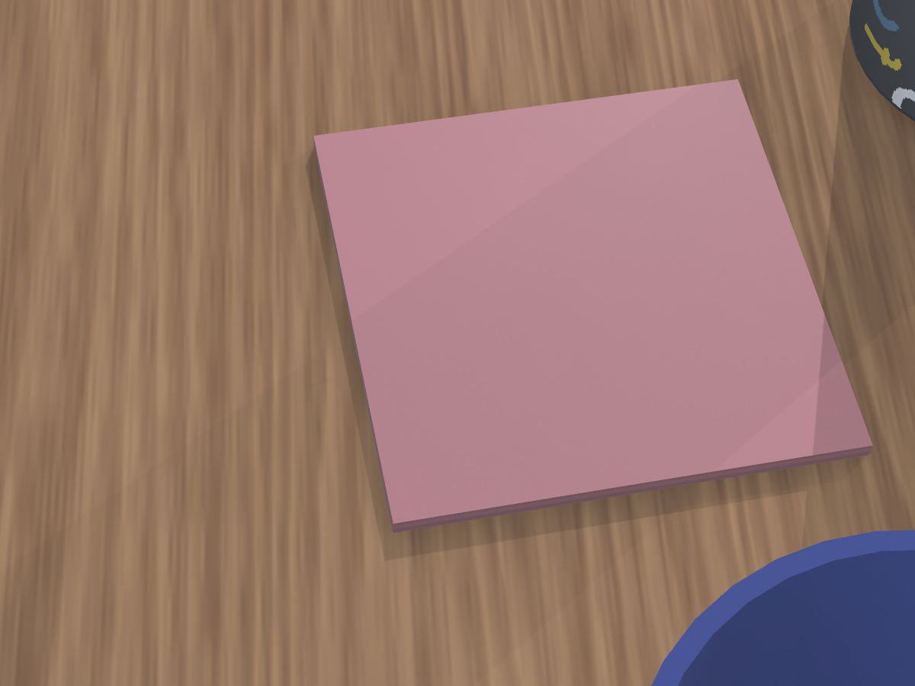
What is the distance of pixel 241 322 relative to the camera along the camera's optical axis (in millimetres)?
378

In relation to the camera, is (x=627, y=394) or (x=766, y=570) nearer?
(x=766, y=570)

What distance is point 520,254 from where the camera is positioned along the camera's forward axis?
0.385 meters

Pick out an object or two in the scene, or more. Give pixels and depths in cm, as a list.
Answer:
- tile [579,305]: 37.9 cm

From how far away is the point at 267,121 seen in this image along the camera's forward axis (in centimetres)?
40.7

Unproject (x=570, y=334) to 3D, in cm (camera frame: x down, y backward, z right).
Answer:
(-0.2, -37.5, 2.3)

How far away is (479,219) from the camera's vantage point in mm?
390

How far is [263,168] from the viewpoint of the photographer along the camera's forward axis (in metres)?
0.400

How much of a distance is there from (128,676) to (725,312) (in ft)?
0.453

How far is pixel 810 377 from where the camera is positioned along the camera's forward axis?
1.218 ft

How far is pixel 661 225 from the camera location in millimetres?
390

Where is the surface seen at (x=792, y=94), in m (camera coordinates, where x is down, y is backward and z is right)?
(-0.055, -0.416, 0.075)

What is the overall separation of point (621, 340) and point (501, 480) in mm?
41

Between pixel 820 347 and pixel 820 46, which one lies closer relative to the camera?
pixel 820 347

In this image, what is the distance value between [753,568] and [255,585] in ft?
0.306

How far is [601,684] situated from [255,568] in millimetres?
68

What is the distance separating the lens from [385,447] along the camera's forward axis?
359mm

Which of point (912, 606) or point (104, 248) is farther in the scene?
point (104, 248)
